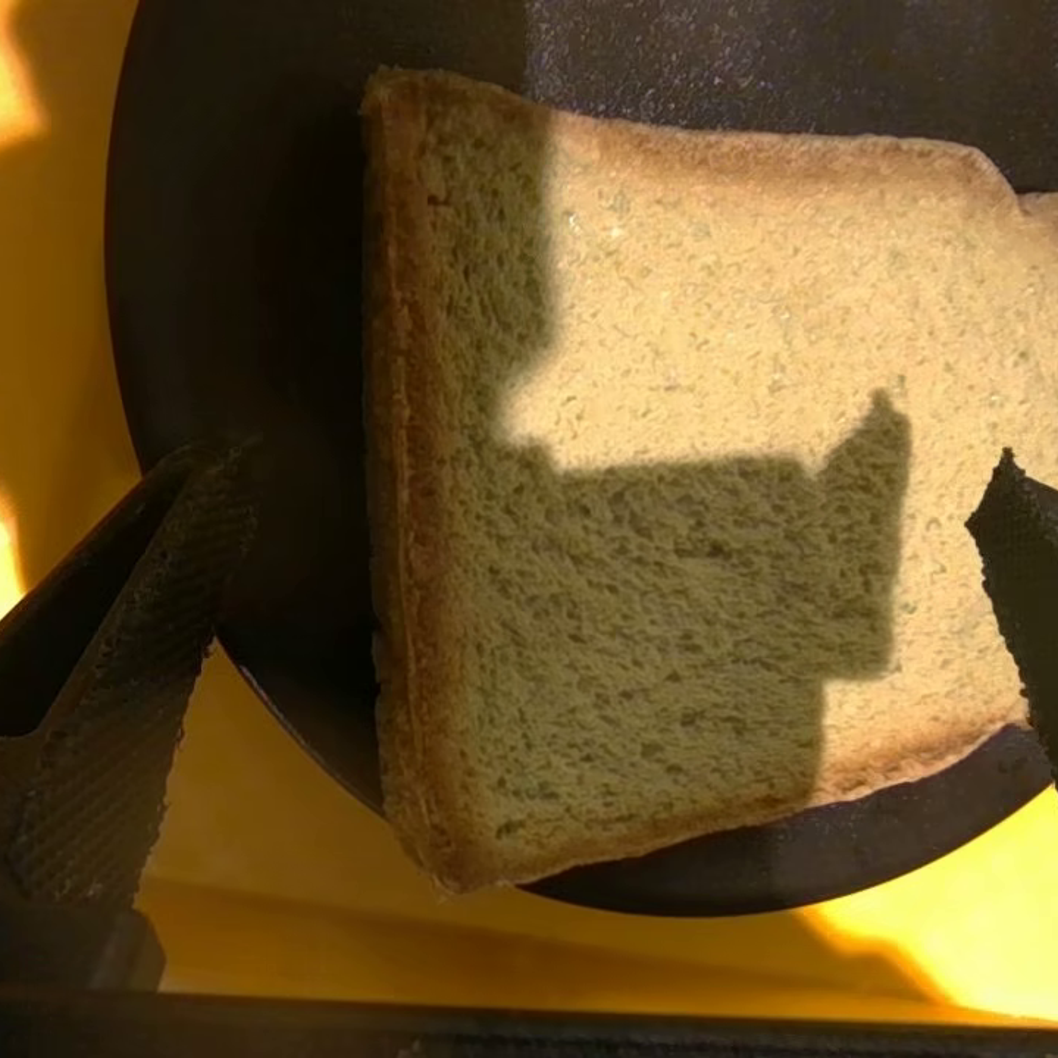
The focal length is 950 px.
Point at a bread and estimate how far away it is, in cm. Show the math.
Position in the image: (728, 335)
Endpoints: (767, 134), (775, 817)
Size in pixels = √((775 - 767)² + (817 - 134)²) = 683 px
Actual size ≈ 10.4 cm
Distance = focal length × actual size / size in pixels = 950 × 10.4 / 683 = 14.5 cm
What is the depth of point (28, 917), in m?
0.06
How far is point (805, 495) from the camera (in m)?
0.15
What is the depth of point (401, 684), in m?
0.13
